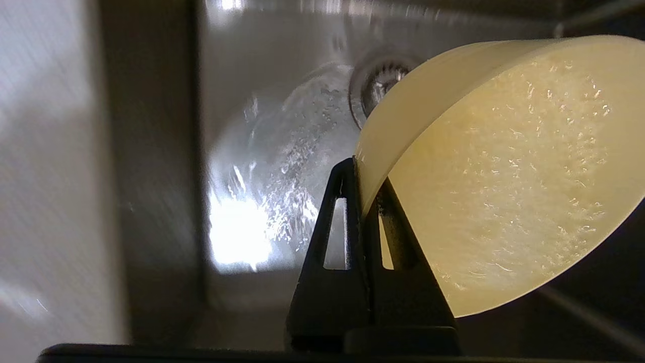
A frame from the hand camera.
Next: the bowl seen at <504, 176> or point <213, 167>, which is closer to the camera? The bowl seen at <504, 176> is closer to the camera.
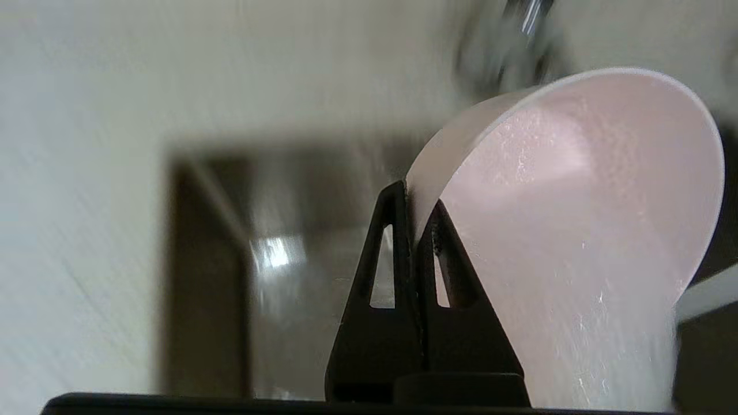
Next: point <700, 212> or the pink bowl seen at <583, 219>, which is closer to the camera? Point <700, 212> is closer to the camera.
